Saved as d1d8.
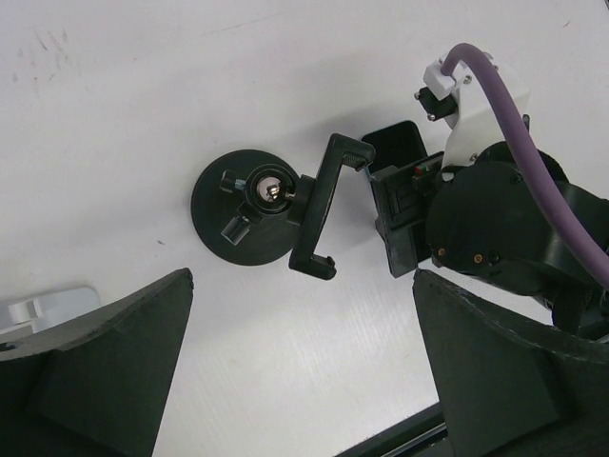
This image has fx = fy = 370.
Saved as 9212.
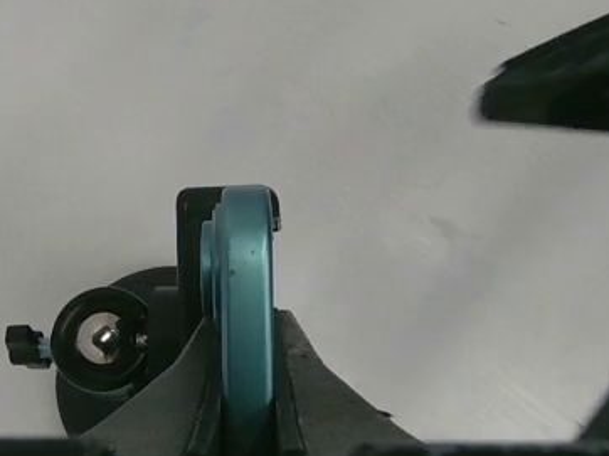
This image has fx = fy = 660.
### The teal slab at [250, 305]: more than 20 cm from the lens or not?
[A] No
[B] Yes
A

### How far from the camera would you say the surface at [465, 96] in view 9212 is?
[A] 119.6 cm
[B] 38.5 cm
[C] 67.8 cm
B

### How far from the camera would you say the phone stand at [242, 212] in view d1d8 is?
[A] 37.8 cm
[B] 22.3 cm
B

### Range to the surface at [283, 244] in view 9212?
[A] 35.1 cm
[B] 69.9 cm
A

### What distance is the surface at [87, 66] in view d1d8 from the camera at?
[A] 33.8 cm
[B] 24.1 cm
A

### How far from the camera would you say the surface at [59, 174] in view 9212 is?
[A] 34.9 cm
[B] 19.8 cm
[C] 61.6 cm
A

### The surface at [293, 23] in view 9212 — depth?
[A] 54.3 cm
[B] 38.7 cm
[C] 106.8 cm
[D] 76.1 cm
B

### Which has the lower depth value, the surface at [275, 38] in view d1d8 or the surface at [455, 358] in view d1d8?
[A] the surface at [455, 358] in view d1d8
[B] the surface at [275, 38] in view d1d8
A

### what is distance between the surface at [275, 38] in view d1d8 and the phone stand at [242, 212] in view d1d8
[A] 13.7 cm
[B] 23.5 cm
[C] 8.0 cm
B

